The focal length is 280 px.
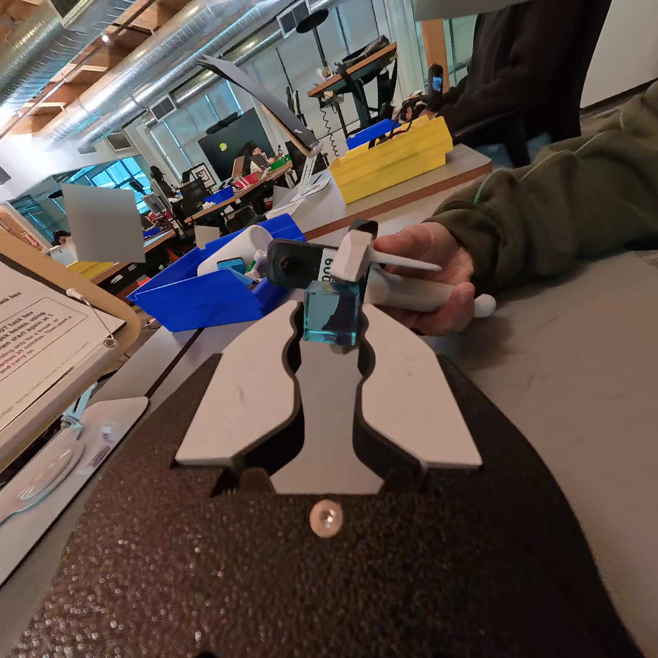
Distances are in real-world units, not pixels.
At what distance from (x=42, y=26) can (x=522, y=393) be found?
4.88 metres

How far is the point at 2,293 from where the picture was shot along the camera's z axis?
0.30 m

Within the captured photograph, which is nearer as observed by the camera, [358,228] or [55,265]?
[358,228]

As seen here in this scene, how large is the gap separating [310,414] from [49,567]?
0.26 m

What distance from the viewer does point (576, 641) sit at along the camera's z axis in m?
0.04

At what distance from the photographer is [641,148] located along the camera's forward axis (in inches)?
9.06

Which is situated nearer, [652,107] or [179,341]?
[652,107]

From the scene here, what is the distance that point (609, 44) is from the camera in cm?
249.2

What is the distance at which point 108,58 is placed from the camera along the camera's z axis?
4422 millimetres

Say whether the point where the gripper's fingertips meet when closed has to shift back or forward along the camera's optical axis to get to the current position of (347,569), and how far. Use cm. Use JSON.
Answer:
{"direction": "back", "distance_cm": 10.0}

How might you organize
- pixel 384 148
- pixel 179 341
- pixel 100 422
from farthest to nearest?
1. pixel 384 148
2. pixel 179 341
3. pixel 100 422

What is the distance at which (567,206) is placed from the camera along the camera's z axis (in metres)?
0.25

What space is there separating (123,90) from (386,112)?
5069 mm

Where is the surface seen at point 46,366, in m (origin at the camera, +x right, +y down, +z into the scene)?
(-0.285, 0.038, 0.278)

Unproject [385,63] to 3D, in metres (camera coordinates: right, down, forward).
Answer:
(0.470, -2.214, 2.300)

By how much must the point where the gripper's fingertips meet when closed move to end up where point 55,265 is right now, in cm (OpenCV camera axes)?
(-34.7, -7.0, 20.7)

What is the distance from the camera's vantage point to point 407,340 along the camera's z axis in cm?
10.0

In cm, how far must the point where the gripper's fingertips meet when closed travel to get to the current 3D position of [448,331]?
11.0

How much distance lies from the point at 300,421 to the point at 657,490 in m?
0.18

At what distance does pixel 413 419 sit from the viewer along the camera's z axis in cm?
7.1

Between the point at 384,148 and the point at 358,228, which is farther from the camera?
the point at 384,148

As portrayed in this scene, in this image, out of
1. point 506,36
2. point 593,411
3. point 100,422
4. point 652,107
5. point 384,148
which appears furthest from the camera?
point 506,36

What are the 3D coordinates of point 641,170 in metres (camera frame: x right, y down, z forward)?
(0.264, -0.134, 0.233)

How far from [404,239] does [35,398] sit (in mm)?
357

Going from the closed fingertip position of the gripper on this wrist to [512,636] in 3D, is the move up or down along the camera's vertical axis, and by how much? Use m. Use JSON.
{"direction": "down", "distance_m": 0.052}

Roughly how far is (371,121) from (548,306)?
3059 millimetres

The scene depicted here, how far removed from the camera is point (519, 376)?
0.21 meters
